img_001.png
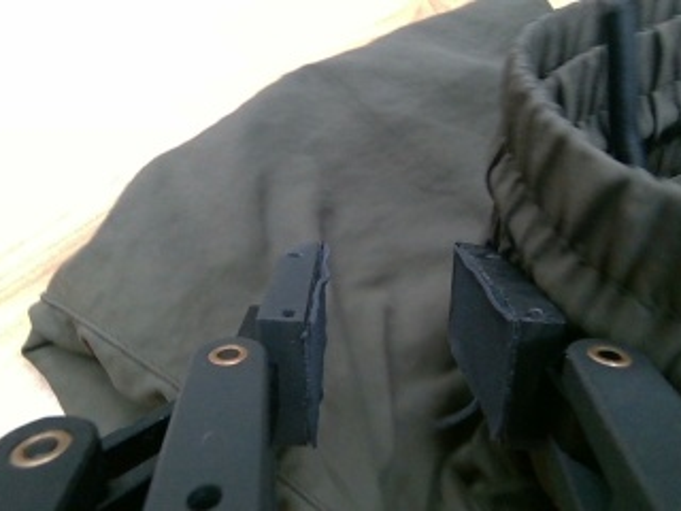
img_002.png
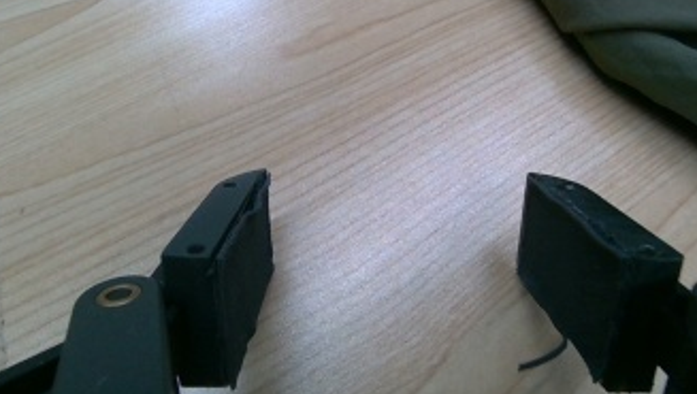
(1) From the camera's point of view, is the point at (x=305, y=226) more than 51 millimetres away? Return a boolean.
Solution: True
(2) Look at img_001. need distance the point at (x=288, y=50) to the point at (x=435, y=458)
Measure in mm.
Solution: 195
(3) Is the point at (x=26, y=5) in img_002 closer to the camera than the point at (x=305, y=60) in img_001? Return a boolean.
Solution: True
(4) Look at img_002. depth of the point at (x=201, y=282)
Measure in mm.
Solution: 67
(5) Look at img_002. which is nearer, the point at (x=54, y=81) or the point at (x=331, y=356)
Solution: point at (x=331, y=356)
